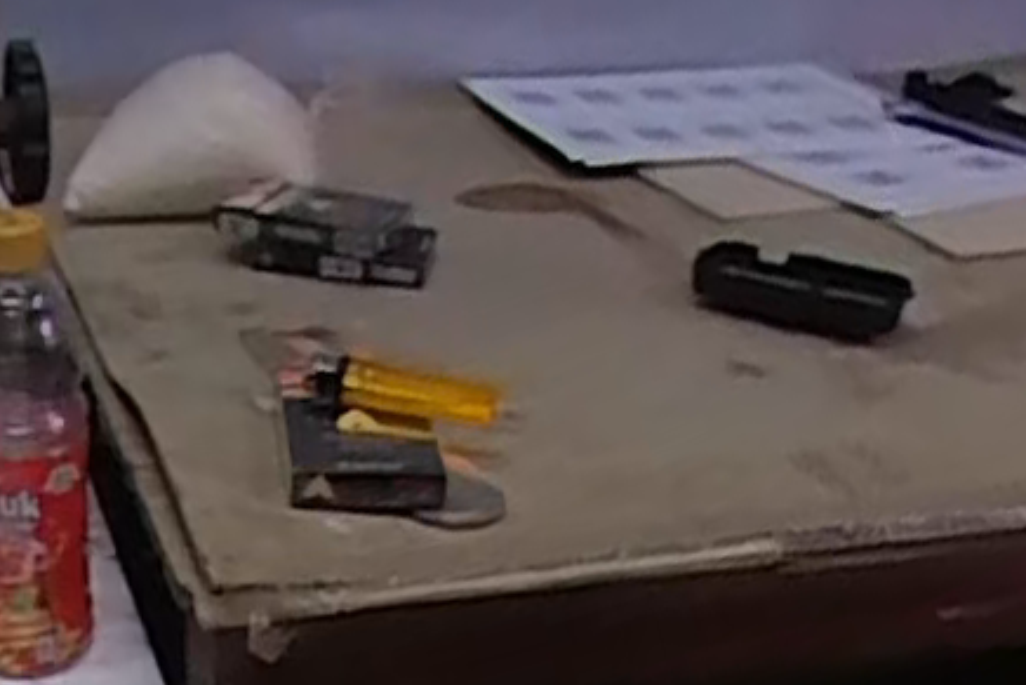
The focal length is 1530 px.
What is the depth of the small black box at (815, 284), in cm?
81.1
